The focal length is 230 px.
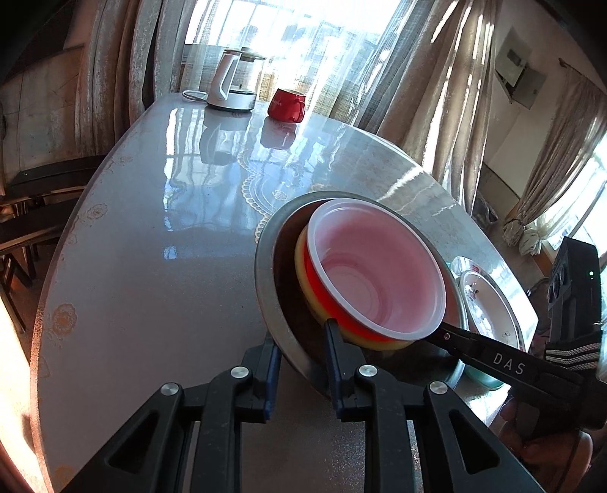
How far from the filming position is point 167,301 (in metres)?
0.150

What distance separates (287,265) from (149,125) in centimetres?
42.1

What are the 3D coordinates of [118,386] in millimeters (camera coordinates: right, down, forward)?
(-117, 78, 99)

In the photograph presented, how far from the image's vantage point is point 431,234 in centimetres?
38.0

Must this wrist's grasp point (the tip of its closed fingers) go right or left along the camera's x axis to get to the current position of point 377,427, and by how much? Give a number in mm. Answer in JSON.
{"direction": "right", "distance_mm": 21}

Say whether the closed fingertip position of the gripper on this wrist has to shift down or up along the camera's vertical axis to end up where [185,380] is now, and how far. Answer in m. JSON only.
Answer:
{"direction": "down", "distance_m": 0.040}

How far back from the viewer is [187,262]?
17.6 cm

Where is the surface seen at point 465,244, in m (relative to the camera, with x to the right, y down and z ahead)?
(0.380, -0.047, 0.439)

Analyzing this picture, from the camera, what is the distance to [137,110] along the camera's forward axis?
22.15 inches

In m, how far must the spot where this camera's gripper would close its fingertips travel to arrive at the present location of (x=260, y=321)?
0.048

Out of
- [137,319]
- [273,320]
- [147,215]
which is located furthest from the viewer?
[147,215]

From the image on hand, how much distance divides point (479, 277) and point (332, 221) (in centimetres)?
27.0

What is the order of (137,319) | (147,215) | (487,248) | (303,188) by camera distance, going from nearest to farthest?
(137,319) < (147,215) < (303,188) < (487,248)

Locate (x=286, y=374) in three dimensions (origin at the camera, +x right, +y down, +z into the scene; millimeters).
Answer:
(-10, 76, 147)

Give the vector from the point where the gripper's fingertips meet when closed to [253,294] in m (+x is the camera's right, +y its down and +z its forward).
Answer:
(-0.037, -0.011, 0.049)

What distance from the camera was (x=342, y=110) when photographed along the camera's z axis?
979 mm

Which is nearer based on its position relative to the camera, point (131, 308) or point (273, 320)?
point (273, 320)

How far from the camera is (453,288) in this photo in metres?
0.179

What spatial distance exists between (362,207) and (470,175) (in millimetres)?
1621

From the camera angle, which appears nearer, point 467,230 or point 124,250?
point 124,250

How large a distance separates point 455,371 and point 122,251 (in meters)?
0.284

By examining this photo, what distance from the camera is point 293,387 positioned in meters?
0.142

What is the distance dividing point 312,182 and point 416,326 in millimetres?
263

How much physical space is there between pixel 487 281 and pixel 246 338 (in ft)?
1.139

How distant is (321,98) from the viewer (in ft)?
2.991

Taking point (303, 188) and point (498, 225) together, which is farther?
point (498, 225)

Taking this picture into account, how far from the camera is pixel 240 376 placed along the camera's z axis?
2.88 inches
